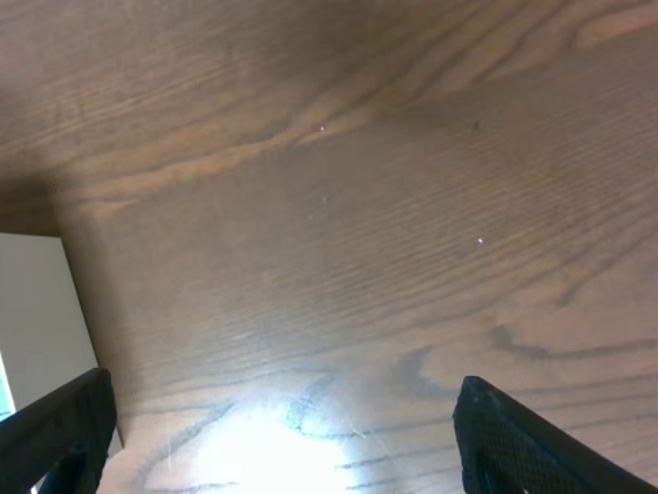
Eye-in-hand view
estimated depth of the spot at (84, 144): 363 mm
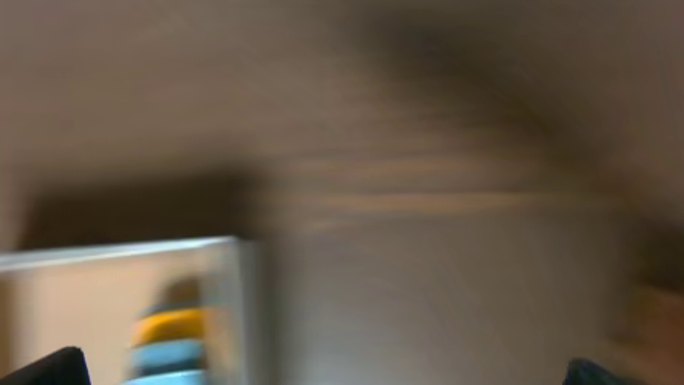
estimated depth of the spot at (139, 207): 360 mm
